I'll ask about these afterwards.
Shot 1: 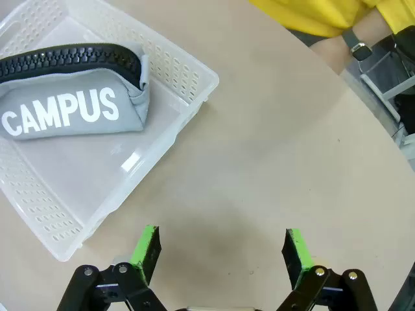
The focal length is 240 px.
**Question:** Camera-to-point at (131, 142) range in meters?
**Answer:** Its depth is about 0.258 meters.

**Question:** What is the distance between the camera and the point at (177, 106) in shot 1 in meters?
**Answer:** 0.264 meters or so.

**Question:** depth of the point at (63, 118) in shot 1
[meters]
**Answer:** Roughly 0.230 meters.

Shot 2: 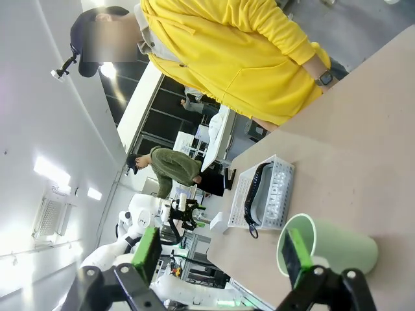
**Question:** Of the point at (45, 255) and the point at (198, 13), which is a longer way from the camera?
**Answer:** Looks like the point at (45, 255).

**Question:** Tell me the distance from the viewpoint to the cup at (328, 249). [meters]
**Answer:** Maybe 0.244 meters.

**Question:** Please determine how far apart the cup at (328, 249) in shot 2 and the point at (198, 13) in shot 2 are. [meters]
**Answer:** It comes to 0.647 meters.

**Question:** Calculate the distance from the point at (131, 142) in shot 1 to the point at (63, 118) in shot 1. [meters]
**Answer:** 0.085 meters or so.

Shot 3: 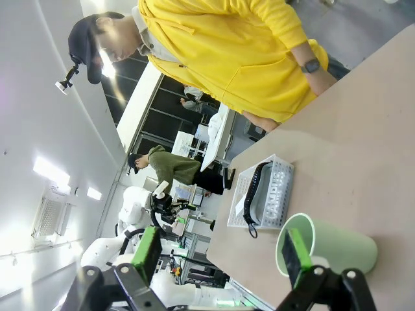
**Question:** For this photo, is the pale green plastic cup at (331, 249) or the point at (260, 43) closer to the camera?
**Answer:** Looks like the pale green plastic cup at (331, 249).

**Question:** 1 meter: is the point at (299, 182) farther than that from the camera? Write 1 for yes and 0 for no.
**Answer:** 0

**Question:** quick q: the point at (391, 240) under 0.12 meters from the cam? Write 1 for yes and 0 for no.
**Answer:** 0

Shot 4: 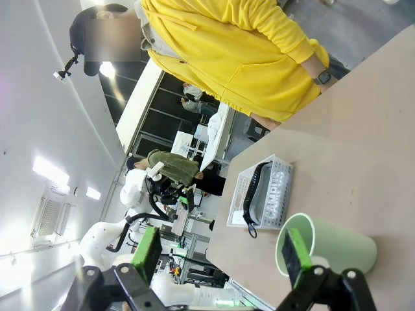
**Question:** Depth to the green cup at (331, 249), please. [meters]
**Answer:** Approximately 0.247 meters.

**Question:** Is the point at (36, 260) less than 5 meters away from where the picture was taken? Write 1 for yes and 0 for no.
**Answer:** 1

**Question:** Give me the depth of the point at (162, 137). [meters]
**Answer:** Roughly 5.387 meters from the viewpoint.

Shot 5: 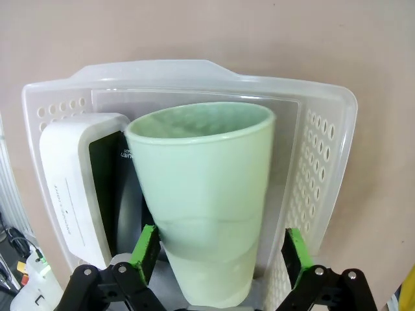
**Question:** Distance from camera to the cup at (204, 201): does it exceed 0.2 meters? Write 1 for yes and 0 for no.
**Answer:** 0

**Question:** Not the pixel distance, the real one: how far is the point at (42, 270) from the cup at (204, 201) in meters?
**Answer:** Roughly 0.744 meters.

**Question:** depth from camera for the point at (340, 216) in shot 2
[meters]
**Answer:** It's 0.441 meters away.

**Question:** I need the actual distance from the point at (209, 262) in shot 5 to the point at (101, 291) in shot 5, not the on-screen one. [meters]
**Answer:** Around 0.067 meters.

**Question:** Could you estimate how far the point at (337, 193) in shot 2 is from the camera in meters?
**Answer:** It's about 0.475 meters away.

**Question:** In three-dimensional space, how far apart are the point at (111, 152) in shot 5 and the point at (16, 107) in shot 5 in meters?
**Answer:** I get 0.253 meters.

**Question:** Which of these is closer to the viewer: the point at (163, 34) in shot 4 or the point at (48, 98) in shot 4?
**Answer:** It's the point at (163, 34) in shot 4.

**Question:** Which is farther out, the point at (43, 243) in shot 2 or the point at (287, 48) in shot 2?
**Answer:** The point at (43, 243) in shot 2 is the more distant one.

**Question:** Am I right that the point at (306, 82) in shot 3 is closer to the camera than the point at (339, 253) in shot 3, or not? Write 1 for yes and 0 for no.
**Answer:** 0

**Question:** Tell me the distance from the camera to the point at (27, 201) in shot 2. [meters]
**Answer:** It's 2.783 meters away.

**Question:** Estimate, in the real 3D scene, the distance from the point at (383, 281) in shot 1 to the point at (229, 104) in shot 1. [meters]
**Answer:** My estimate is 0.313 meters.

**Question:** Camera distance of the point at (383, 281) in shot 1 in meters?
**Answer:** Around 0.220 meters.

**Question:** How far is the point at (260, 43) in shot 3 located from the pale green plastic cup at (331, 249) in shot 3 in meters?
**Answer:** Just about 0.592 meters.

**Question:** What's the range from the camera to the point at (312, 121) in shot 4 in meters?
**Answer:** Maybe 0.649 meters.

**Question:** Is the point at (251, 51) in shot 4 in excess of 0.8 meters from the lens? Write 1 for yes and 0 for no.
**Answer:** 0

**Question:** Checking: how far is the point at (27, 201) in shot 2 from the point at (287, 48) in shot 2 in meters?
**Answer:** Best guess: 3.689 meters.

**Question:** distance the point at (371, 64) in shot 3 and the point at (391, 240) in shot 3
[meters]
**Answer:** Approximately 0.376 meters.

